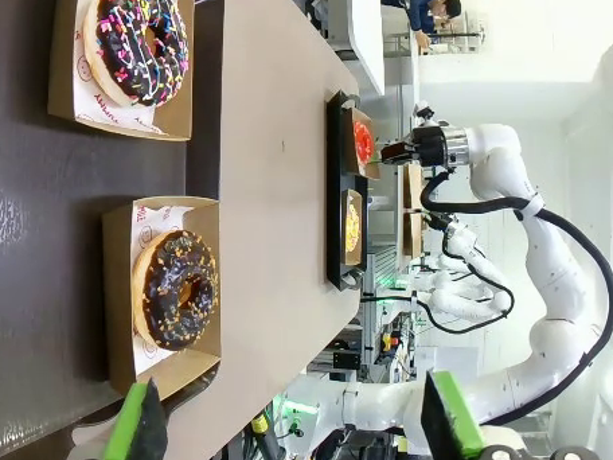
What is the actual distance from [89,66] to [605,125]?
4.55m

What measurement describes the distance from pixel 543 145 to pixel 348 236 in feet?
13.45

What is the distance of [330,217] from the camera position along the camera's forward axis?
2.962 feet

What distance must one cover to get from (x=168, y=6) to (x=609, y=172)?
439.9 cm

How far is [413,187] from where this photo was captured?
9.142ft

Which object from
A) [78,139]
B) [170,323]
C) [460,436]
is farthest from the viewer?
[170,323]

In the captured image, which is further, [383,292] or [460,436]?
[383,292]

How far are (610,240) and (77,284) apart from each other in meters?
4.37

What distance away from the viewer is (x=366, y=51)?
58.19 inches

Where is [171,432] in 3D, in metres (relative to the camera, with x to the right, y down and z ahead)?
(-0.120, 0.180, 0.397)

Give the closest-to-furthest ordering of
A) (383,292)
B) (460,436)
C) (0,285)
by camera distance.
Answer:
(460,436), (0,285), (383,292)

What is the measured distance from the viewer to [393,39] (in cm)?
398.7

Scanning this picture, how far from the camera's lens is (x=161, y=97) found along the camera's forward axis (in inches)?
12.50

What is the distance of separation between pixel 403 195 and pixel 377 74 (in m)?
1.13

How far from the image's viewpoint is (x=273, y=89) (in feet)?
2.09

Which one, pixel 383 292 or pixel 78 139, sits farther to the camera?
pixel 383 292

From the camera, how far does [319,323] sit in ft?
2.83

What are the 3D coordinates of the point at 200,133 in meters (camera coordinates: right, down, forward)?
(-0.095, -0.087, 0.426)

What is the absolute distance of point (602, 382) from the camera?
3.32 metres

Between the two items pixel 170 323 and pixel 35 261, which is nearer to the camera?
pixel 35 261

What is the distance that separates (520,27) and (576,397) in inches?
141.01

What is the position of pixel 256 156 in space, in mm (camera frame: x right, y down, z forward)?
(-61, -89, 586)

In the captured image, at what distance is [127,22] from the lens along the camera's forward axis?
0.896ft
